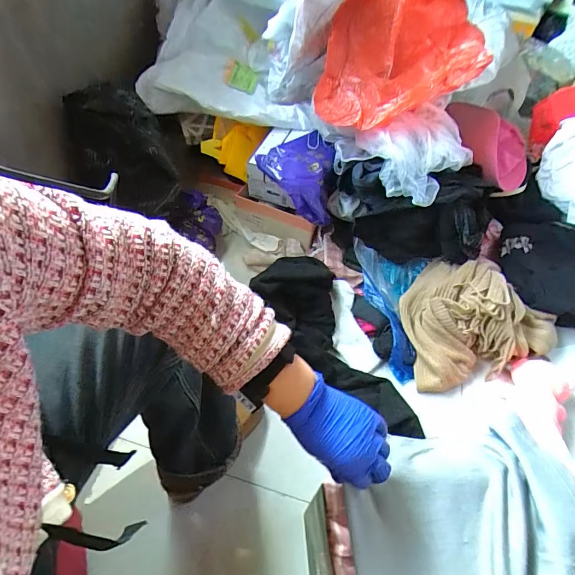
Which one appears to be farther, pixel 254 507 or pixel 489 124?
pixel 489 124

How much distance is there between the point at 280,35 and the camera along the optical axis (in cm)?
90.2

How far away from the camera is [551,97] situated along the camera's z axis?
44.83 inches

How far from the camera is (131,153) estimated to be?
0.98 m

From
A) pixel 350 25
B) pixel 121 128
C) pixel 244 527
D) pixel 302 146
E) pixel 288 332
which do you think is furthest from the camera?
pixel 302 146

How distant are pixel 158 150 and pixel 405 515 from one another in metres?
0.95

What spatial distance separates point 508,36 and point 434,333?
933mm

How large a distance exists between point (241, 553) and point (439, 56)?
3.796ft

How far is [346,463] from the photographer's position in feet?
1.29

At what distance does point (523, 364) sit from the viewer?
0.91 m

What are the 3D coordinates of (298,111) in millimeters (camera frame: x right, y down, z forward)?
(32, -499, 1069)

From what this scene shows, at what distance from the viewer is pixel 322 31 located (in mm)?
852

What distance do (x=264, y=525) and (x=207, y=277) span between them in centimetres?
60.6

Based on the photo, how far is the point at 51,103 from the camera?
0.95 meters

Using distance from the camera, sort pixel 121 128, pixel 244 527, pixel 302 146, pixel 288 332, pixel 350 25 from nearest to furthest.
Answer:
pixel 288 332, pixel 244 527, pixel 350 25, pixel 121 128, pixel 302 146

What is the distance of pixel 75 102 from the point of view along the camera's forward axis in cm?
94.2

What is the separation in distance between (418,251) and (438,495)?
67.0 centimetres

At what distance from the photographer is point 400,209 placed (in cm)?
91.8

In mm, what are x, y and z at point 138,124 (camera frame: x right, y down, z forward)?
(-376, -411, 951)

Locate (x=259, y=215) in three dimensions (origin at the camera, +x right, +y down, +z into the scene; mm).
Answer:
(-84, -220, 1151)

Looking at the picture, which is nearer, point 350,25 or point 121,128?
point 350,25

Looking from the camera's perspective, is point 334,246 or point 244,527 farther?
point 334,246

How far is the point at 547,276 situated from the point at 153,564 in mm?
1074
